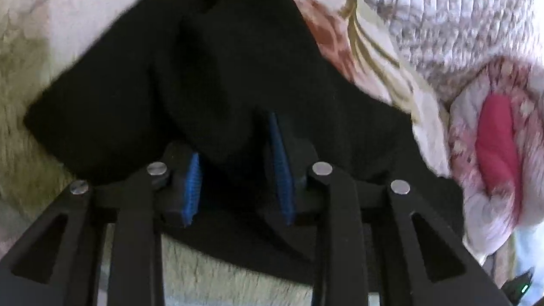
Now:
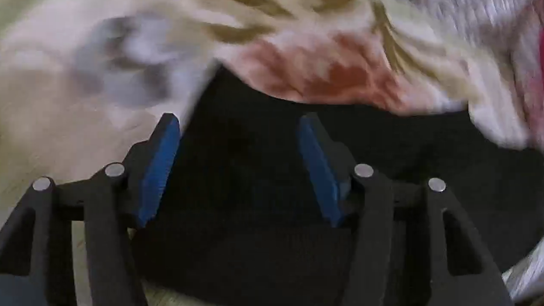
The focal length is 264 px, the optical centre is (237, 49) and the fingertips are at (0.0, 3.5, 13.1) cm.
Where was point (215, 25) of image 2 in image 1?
out of view
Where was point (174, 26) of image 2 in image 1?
out of view
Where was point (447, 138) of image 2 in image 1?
[391, 137]
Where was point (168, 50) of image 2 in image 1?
out of view
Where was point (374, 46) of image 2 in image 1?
[342, 23]
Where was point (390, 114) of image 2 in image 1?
[345, 80]
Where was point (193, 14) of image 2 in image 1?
out of view
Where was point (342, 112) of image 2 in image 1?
[304, 52]
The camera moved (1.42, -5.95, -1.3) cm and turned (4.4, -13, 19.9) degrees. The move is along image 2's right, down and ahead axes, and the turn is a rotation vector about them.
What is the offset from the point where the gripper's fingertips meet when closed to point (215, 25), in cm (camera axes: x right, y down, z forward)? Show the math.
Same point in image 1: out of view, so can't triangulate
Depth ≈ 21.0 cm
Right of the camera = (x - centre x) * depth / focal length = (215 - 237) * 21.0 / 264 = -1.8 cm
Down from the camera = (y - centre y) * depth / focal length = (25 - 49) * 21.0 / 264 = -1.9 cm
Offset = (right, down, depth) - fingertips = (-1.8, -1.9, 21.0) - (0.0, 3.5, 13.1) = (-1.8, -5.4, 7.9) cm
If I closed now, would that point be between the fingertips? no
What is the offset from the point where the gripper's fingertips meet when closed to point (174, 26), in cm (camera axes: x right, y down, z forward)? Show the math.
Same point in image 1: out of view, so can't triangulate
Depth ≈ 19.2 cm
Right of the camera = (x - centre x) * depth / focal length = (174 - 237) * 19.2 / 264 = -4.6 cm
Down from the camera = (y - centre y) * depth / focal length = (26 - 49) * 19.2 / 264 = -1.7 cm
Offset = (right, down, depth) - fingertips = (-4.6, -1.7, 19.2) - (0.0, 3.5, 13.1) = (-4.6, -5.2, 6.1) cm
If I closed now, would that point be between the fingertips? no
